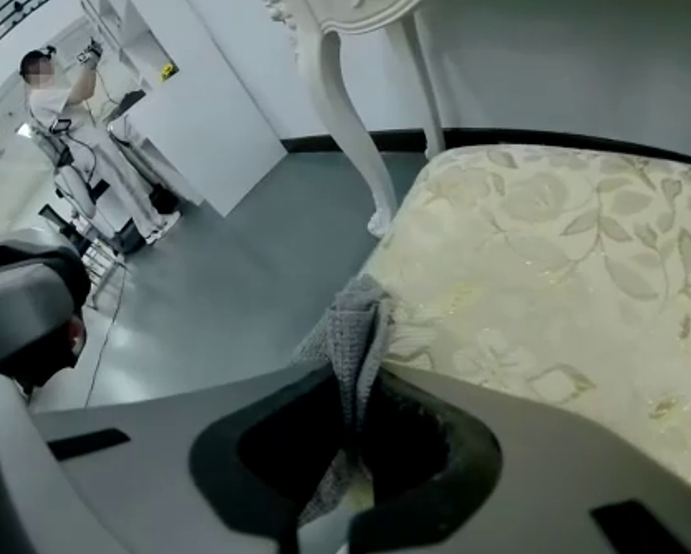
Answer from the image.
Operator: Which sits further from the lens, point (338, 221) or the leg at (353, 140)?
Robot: point (338, 221)
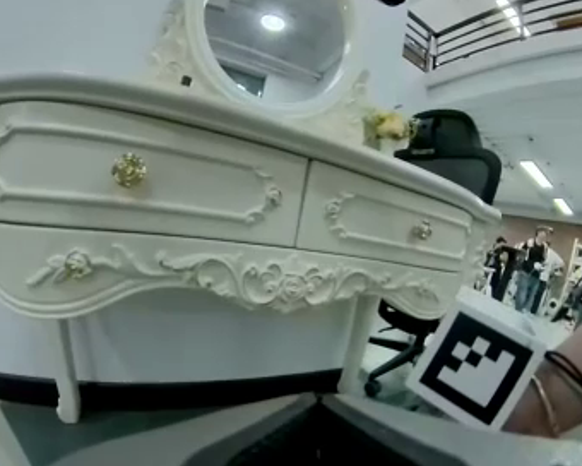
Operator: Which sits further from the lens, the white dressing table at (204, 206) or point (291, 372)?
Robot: point (291, 372)
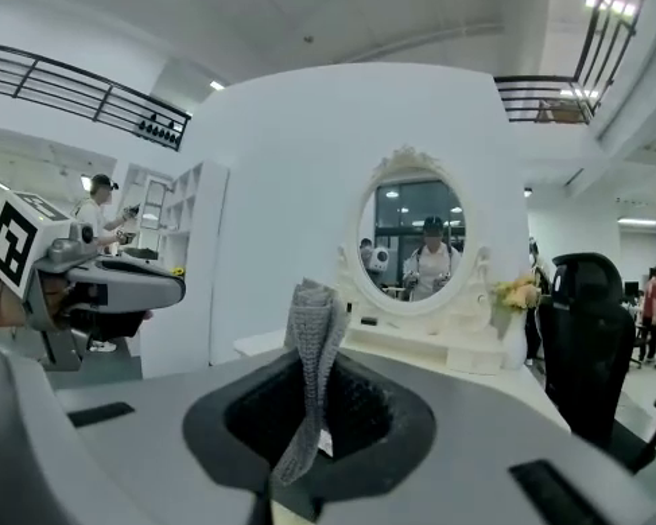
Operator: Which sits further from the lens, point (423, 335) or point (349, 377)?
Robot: point (423, 335)
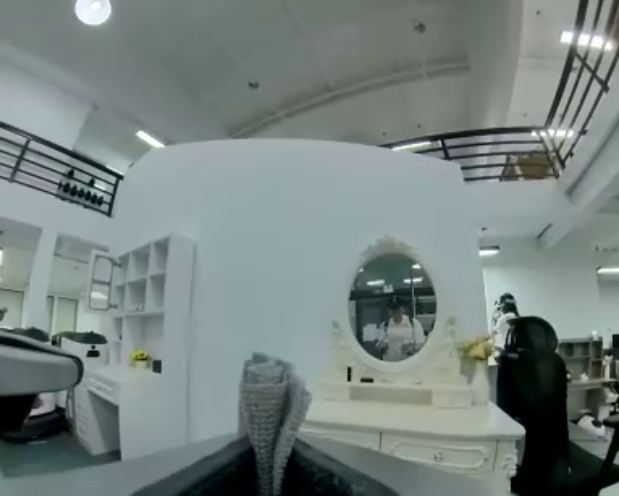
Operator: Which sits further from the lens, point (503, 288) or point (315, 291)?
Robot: point (503, 288)
